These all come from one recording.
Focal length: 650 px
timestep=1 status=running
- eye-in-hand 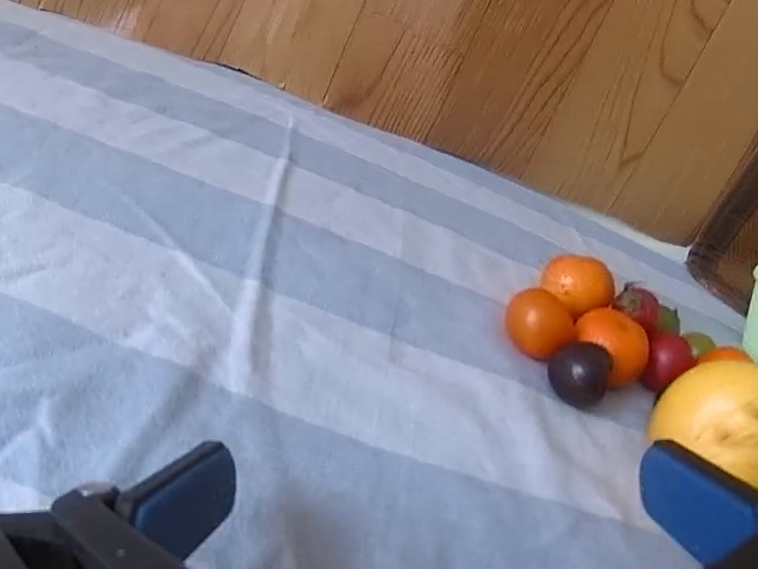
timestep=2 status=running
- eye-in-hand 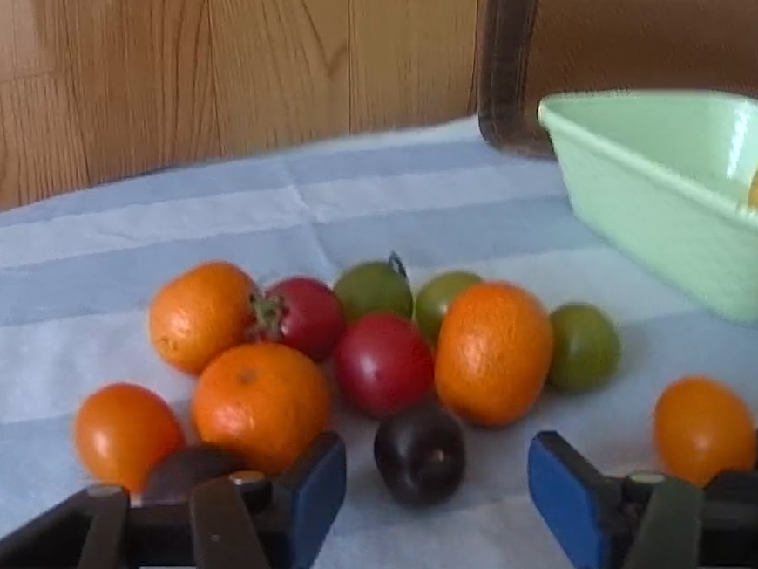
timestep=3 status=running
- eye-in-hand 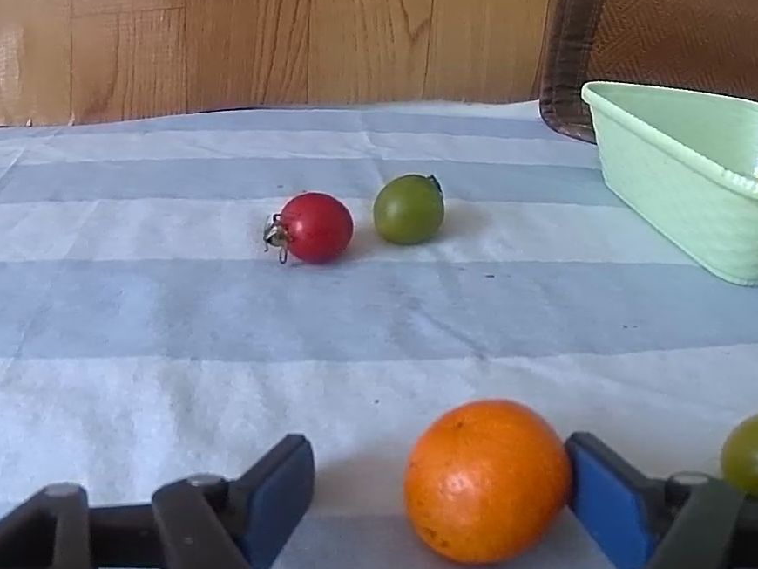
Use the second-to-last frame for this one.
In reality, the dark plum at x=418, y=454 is twenty-three millimetres wide.
